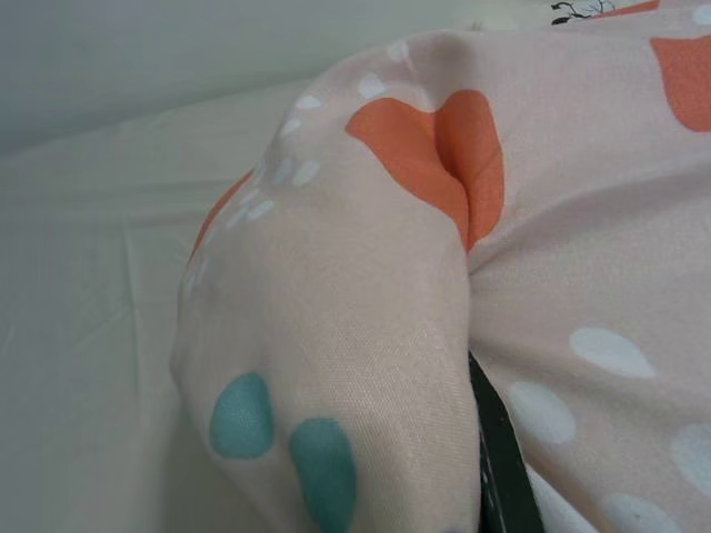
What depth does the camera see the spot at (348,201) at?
About 90 mm.
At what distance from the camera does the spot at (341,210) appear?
The spot at (341,210) sits about 88 mm away.
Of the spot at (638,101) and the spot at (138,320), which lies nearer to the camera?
The spot at (638,101) is closer to the camera.
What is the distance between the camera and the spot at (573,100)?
Maybe 113 mm.
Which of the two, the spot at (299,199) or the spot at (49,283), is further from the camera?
I think the spot at (49,283).
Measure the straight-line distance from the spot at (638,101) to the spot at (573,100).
It's about 16 mm.
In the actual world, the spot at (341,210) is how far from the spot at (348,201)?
Approximately 3 mm.
